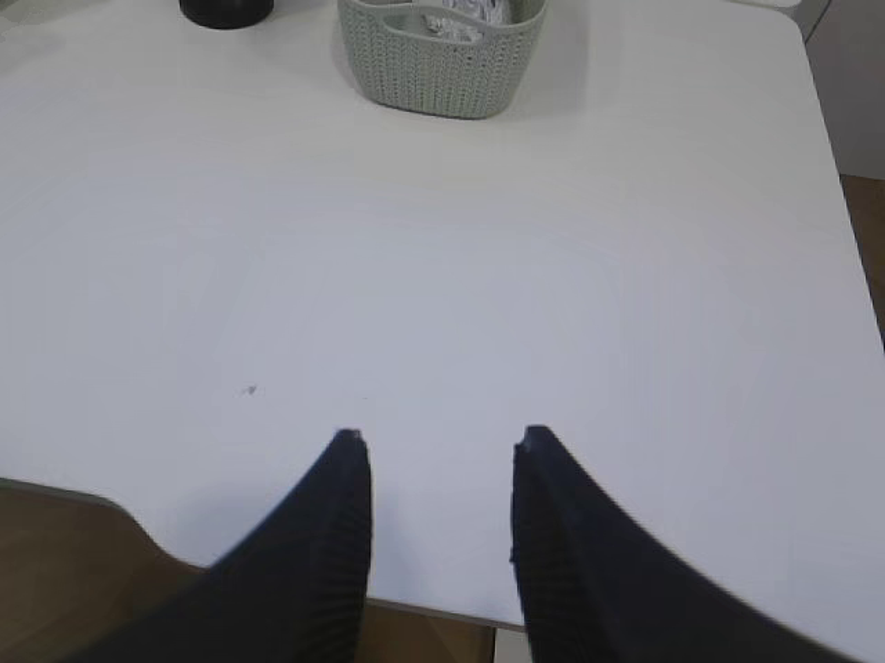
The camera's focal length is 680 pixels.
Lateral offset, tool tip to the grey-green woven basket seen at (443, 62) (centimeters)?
1.1 centimeters to the right

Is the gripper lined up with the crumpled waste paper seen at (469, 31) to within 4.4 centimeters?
no

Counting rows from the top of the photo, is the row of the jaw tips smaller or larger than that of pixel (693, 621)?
smaller

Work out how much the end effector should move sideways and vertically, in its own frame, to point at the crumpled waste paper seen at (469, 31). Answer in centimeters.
2.8 centimeters to the right, 5.2 centimeters up

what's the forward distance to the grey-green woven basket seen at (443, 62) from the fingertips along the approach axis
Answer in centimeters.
40.5 centimeters

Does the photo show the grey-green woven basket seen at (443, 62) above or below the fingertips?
above

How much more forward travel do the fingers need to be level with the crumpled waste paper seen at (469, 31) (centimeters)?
39.1 centimeters

